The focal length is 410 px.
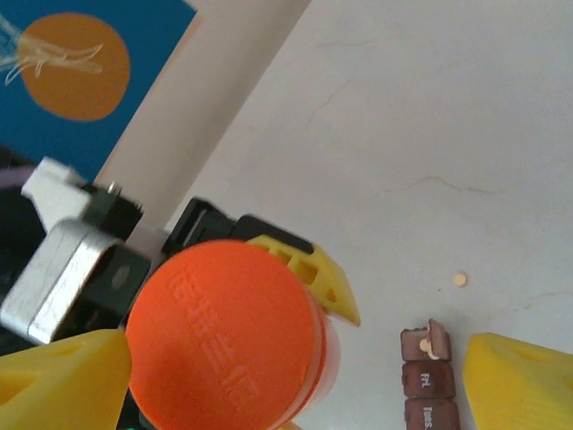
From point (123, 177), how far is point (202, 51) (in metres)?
0.267

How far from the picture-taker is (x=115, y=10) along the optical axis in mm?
614

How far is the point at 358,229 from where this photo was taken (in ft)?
1.523

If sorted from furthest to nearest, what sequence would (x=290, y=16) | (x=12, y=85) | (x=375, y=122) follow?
(x=290, y=16) → (x=12, y=85) → (x=375, y=122)

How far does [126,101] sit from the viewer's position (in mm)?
680

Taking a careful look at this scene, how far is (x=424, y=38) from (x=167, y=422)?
0.526 meters

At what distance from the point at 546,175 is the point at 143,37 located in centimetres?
60.9

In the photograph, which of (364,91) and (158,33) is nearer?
(364,91)

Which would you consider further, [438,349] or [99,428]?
[438,349]

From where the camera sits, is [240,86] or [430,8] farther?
[240,86]

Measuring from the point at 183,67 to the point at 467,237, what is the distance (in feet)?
1.831

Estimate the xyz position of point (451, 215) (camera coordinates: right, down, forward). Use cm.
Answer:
(16.3, 0.0, 39.8)

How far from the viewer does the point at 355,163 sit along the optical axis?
0.503m

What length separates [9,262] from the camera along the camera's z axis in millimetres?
203

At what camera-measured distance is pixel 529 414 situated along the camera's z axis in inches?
2.75

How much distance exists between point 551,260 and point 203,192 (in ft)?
1.735

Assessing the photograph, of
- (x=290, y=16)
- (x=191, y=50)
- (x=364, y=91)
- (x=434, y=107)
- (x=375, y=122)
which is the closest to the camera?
(x=434, y=107)

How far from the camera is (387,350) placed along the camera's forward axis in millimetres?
391

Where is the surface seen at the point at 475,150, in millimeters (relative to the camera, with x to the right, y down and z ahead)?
(192, -65, 404)

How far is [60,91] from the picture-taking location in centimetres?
62.1

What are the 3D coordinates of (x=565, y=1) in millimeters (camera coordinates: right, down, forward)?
(281, -215, 395)

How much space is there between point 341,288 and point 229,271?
0.279 ft

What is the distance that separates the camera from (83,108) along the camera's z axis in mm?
650
